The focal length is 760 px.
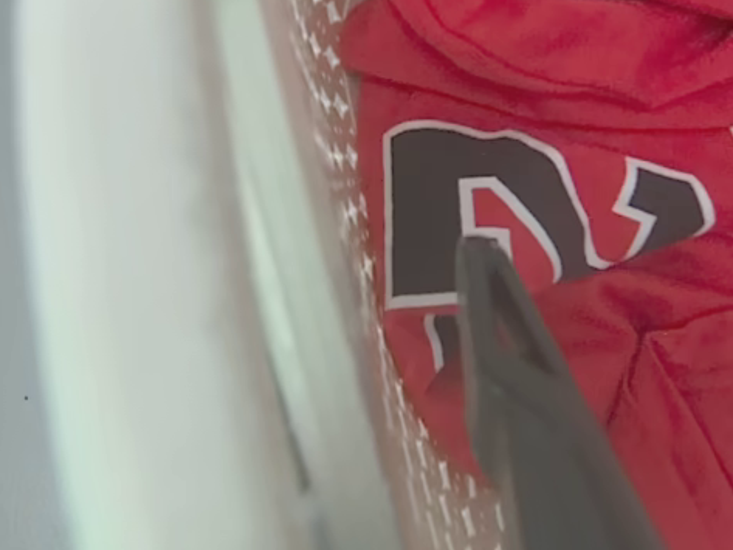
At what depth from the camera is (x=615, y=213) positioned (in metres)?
0.197

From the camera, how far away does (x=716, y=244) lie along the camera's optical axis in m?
0.204

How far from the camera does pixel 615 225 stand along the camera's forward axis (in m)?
0.197

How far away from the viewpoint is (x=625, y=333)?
201 millimetres

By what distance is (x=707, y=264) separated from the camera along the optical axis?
204 millimetres

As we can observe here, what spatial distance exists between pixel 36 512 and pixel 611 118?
0.370 metres

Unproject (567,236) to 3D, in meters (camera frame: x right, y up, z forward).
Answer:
(0.052, 0.010, 0.195)

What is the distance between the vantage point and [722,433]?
0.200 meters

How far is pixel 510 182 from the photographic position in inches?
7.64

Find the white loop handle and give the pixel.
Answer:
[109,222]

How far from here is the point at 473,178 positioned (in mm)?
193

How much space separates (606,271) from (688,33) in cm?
6.7

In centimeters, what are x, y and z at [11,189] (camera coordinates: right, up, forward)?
(-18.6, 4.6, 40.8)
